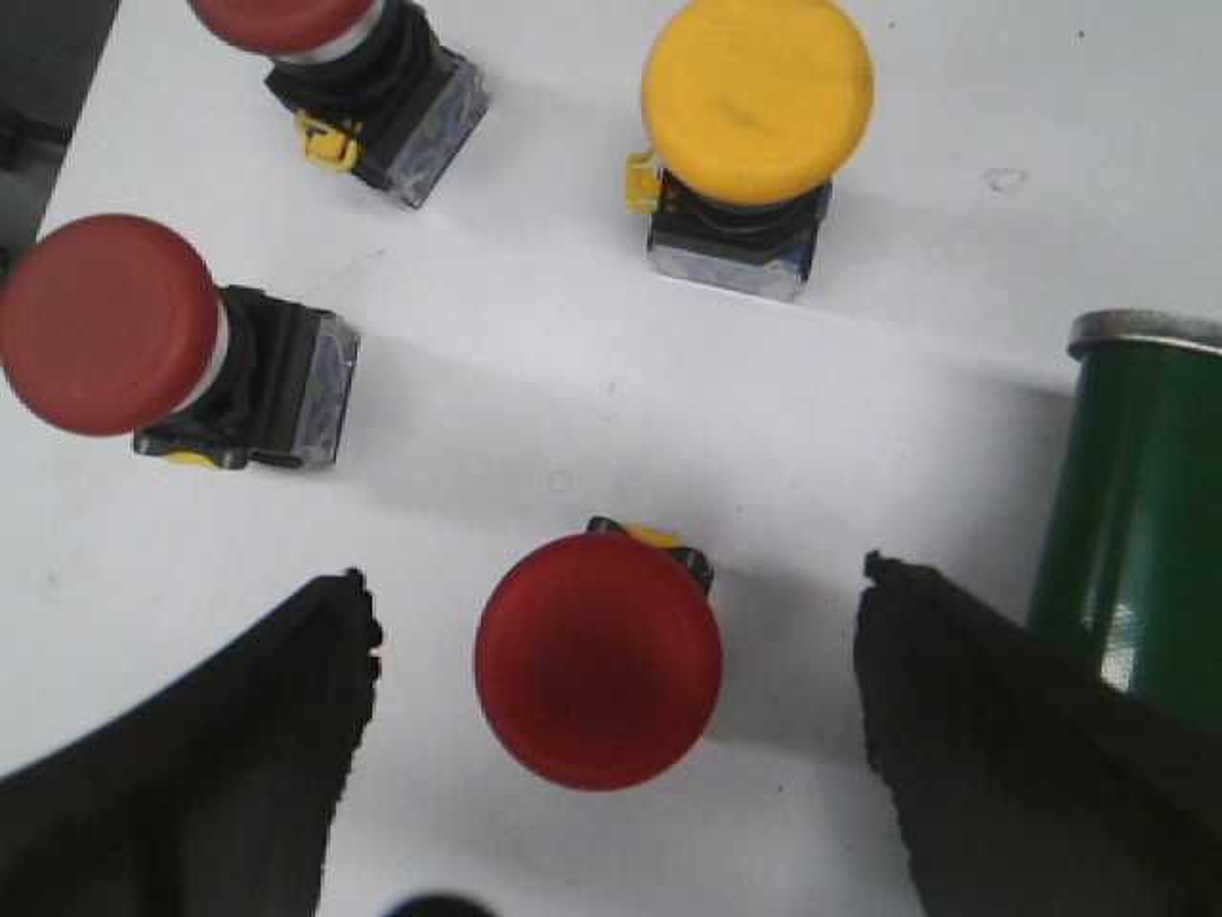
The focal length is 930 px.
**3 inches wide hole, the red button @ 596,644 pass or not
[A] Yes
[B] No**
A

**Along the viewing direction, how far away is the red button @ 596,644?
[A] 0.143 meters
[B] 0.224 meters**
A

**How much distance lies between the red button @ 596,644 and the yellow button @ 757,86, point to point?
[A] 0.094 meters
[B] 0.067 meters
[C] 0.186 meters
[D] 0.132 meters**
A

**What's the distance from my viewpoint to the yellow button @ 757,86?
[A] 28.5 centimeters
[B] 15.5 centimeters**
B

